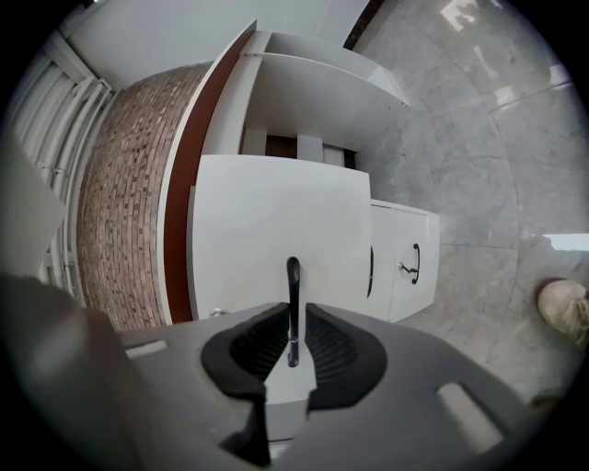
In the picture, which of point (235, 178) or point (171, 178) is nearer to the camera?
point (235, 178)

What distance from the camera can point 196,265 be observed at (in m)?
0.10

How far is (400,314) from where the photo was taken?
1.030 ft

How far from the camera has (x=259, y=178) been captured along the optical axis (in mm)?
116

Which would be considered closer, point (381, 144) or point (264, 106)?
point (264, 106)

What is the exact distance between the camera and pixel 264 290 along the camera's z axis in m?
0.12

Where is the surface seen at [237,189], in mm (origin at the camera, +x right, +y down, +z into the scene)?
(-50, -38, 113)

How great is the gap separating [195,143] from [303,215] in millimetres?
256

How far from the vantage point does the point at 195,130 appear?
0.19 metres

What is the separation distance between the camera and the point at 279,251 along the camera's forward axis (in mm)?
120

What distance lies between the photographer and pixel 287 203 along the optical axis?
12.2cm

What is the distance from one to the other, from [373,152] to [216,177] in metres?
0.90

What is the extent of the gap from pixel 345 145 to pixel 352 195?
2.874 feet

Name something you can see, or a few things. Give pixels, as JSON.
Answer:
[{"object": "drawer handle", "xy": [294, 294]}]

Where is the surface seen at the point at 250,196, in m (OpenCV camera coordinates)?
(-0.038, -0.033, 0.115)

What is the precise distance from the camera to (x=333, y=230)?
0.13 m

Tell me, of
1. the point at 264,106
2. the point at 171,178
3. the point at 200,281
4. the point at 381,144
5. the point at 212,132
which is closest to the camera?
the point at 200,281

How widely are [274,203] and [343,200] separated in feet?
0.23
